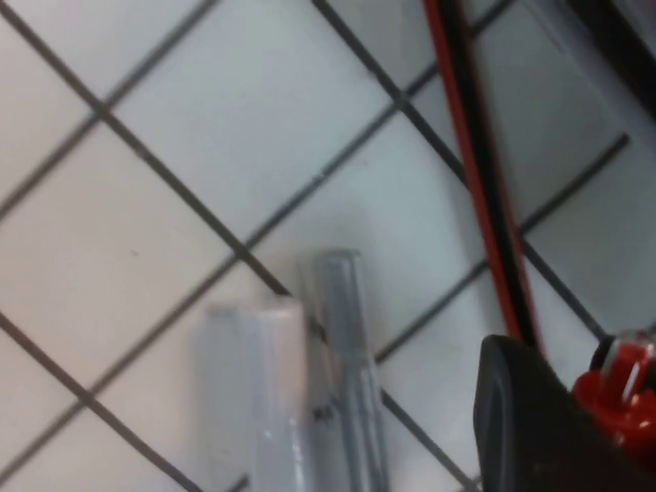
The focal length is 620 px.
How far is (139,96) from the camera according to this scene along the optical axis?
12.6 centimetres

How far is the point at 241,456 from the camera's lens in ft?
0.472

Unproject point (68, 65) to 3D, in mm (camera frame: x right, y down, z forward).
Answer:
(-50, -38, 124)

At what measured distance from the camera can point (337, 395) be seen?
0.457 feet

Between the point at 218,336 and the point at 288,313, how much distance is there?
0.069 ft

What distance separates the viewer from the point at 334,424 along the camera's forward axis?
143 millimetres

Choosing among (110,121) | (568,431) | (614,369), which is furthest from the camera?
(110,121)

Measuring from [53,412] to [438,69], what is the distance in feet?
0.366

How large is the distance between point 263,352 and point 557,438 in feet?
0.212

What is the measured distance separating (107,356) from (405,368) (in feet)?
0.218

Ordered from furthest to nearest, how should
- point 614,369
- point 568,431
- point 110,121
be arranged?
point 110,121, point 614,369, point 568,431

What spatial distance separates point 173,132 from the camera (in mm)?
128

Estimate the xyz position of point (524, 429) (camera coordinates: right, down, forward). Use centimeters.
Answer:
(2.6, 2.2, 7.9)

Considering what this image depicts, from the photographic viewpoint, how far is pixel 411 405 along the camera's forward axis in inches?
5.70

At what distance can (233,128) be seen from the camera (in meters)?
0.129

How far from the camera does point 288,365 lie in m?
0.128

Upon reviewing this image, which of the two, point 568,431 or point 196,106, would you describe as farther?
point 196,106

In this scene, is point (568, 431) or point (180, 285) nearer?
point (568, 431)

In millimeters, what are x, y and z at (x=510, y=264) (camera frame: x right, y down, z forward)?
(42, 2, 138)

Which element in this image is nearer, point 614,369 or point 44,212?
point 614,369

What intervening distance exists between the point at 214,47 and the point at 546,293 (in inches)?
3.53

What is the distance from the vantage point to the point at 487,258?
13.9 centimetres

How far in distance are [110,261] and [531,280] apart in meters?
0.093
